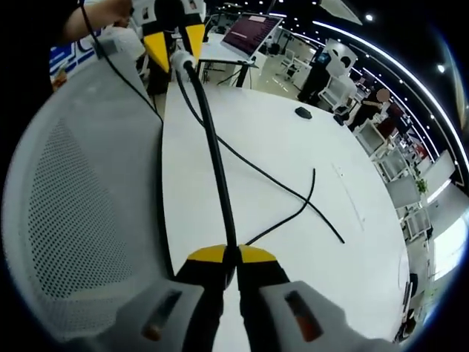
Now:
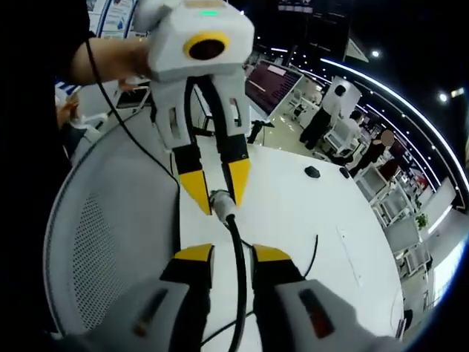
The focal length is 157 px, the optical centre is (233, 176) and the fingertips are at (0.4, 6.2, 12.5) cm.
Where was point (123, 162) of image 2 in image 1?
[103, 94]
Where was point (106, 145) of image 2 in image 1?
[86, 75]
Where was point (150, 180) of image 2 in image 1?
[132, 116]
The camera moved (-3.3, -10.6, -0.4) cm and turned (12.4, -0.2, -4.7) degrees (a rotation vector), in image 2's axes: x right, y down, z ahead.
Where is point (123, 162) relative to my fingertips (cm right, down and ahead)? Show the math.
Same point in image 1: (103, 94)
Lens distortion: too large to triangulate
Depth ≈ 19.5 cm
Right of the camera ≈ -16.7 cm
Down from the camera ≈ -2.2 cm
From the fingertips = (right, down, depth) - fingertips = (-16.7, -2.2, 19.5) - (0.4, 6.2, 12.5) = (-17.1, -8.4, 7.0) cm
Between the fingers? no
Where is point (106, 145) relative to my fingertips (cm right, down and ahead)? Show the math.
Same point in image 1: (86, 75)
Lens distortion: too large to triangulate
Depth ≈ 15.8 cm
Right of the camera ≈ -17.3 cm
Down from the camera ≈ -4.3 cm
From the fingertips = (right, down, depth) - fingertips = (-17.3, -4.3, 15.8) - (0.4, 6.2, 12.5) = (-17.7, -10.5, 3.3) cm
Between the fingers? no
